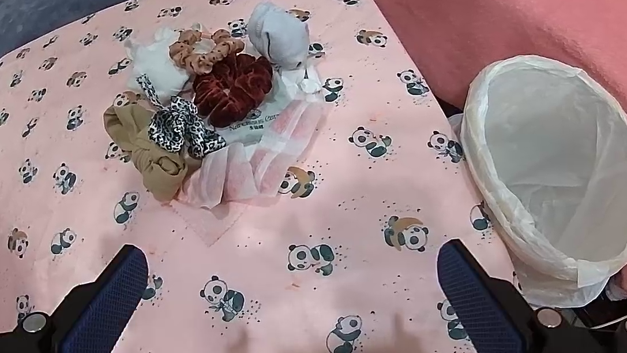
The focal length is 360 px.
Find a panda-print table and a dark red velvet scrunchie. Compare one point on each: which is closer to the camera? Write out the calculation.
Panda-print table: pixel (342, 342), depth ~ 21.7 cm
Dark red velvet scrunchie: pixel (231, 90), depth ~ 30.0 cm
Depths: 21.7 < 30.0
Answer: panda-print table
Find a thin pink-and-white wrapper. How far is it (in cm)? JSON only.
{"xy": [253, 158], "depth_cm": 29.4}
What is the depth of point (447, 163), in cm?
28.5
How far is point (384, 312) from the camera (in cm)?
22.6
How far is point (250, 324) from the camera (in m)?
0.230
